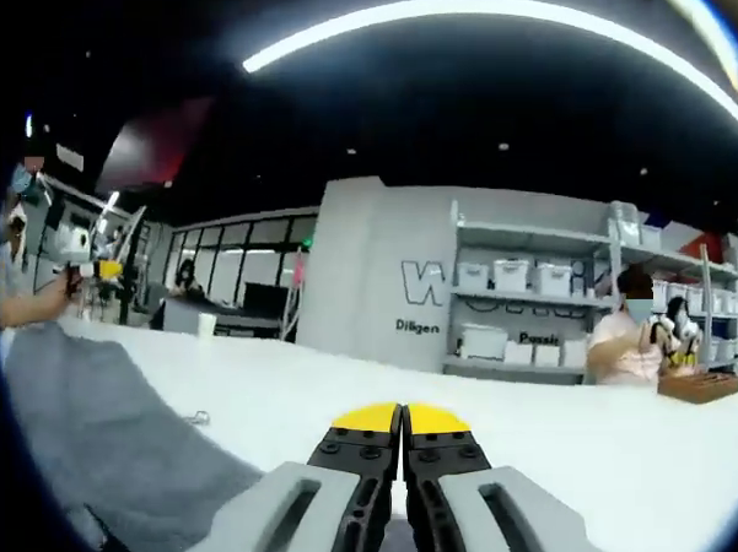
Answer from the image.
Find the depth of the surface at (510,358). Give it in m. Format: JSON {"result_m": 1.857}
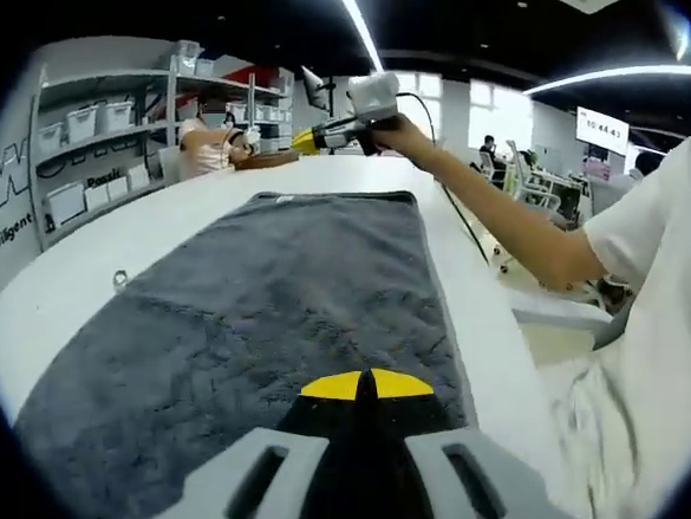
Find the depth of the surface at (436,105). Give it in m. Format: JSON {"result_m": 4.490}
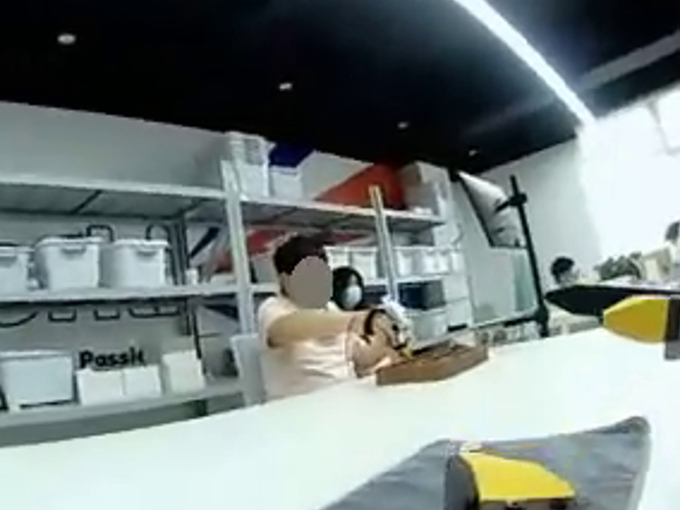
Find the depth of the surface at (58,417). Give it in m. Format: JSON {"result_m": 2.001}
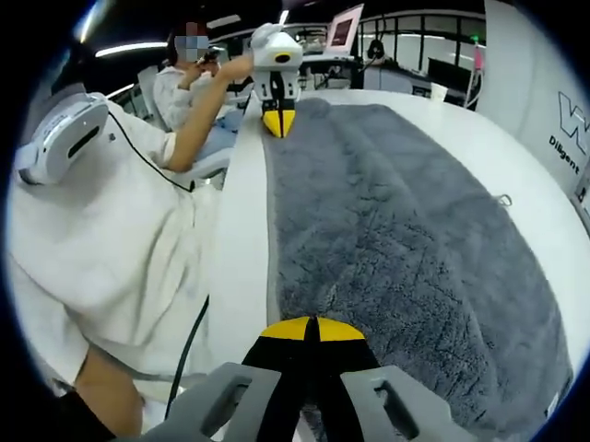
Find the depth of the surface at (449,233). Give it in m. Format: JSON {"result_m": 0.148}
